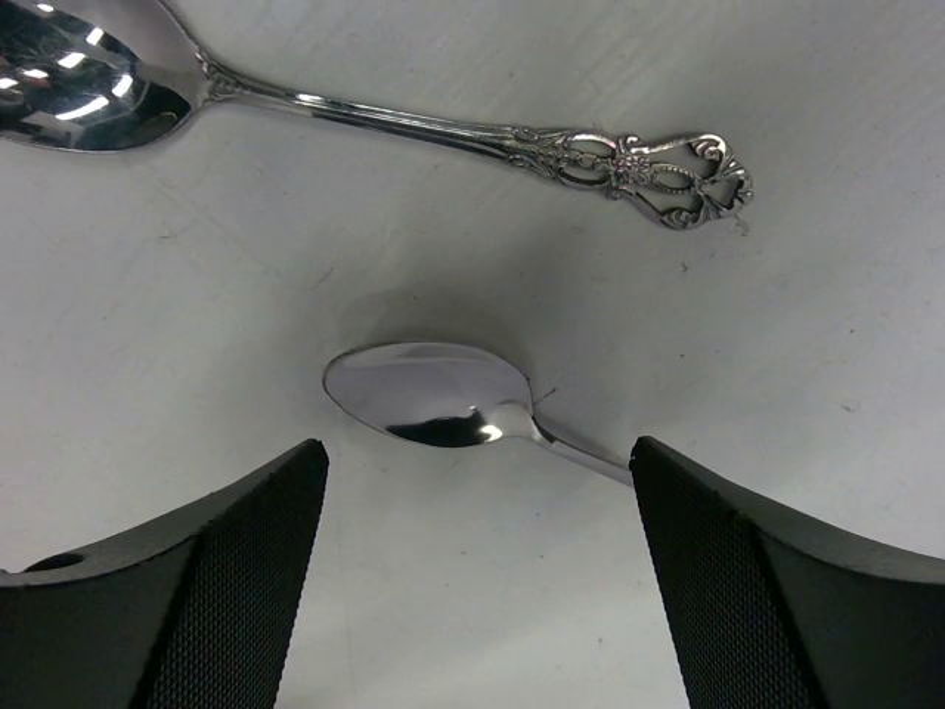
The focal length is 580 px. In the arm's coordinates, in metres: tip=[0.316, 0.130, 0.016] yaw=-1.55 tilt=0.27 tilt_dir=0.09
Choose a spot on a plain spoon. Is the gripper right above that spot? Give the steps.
Plain spoon: pixel (443, 399)
Spot straight below the gripper: (478, 433)
Offset right in the image ≈ -0.008 m
Offset up in the image ≈ 0.015 m
Image right, in the arm's axes = (cos(yaw), sin(yaw)) = (cos(-1.55), sin(-1.55)) = (0.021, -1.000)
Image up, in the arm's axes = (-sin(yaw), cos(yaw)) = (1.000, 0.021)
Move = offset right × image right + offset up × image up = -0.008 × (0.021, -1.000) + 0.015 × (1.000, 0.021) = (0.015, 0.008) m
New position = tip + move = (0.316, 0.130) + (0.015, 0.008) = (0.331, 0.138) m
Length of the move = √(0.015² + 0.008²) = 0.017 m
Lined up (within 0.02 m)? 0.017 < 0.02, so yes
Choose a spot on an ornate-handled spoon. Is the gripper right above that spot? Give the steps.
Ornate-handled spoon: pixel (443, 126)
Spot straight below the gripper: (478, 433)
Offset right in the image ≈ -0.007 m
Offset up in the image ≈ 0.073 m
Image right, in the arm's axes = (cos(yaw), sin(yaw)) = (cos(-1.55), sin(-1.55)) = (0.021, -1.000)
Image up, in the arm's axes = (-sin(yaw), cos(yaw)) = (1.000, 0.021)
Move = offset right × image right + offset up × image up = -0.007 × (0.021, -1.000) + 0.073 × (1.000, 0.021) = (0.073, 0.009) m
New position = tip + move = (0.316, 0.130) + (0.073, 0.009) = (0.389, 0.139) m
Length of the move = √(0.073² + 0.009²) = 0.074 m
Lined up (within 0.02 m)? 0.074 ≥ 0.02, so no
